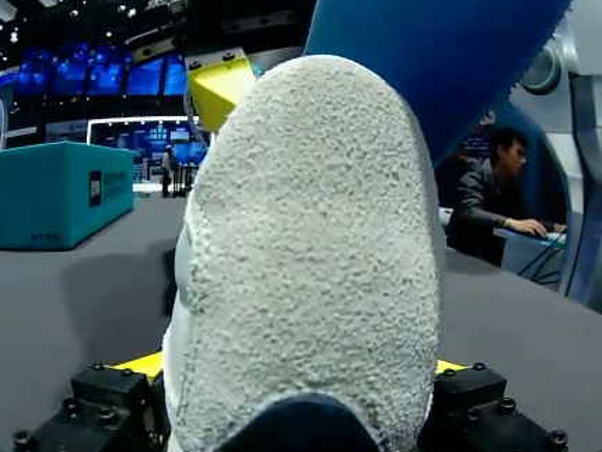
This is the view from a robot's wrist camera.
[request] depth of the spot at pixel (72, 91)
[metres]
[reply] About 4.227 m
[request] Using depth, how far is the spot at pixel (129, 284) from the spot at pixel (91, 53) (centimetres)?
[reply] About 677.7 cm
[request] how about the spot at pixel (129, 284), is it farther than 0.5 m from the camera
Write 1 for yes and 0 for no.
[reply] 0
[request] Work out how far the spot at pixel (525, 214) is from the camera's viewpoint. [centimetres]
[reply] About 124.9 cm
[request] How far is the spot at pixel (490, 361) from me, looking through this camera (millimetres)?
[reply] About 153 mm
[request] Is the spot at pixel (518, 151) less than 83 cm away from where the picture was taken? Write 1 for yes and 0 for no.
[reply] 0
